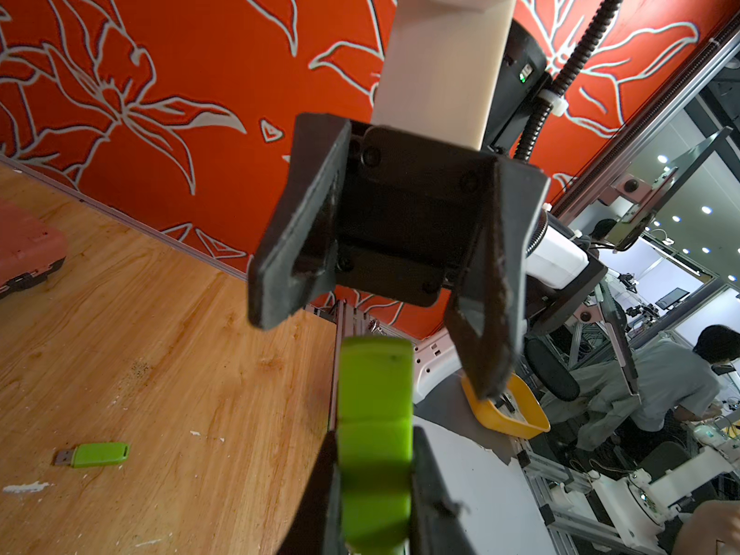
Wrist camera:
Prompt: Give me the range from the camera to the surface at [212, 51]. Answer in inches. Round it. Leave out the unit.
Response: 20

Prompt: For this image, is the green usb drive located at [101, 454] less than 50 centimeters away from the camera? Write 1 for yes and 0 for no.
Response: 1

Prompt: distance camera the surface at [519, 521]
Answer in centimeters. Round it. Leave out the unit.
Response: 60

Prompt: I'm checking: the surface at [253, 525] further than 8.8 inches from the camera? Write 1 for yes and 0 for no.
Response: 1

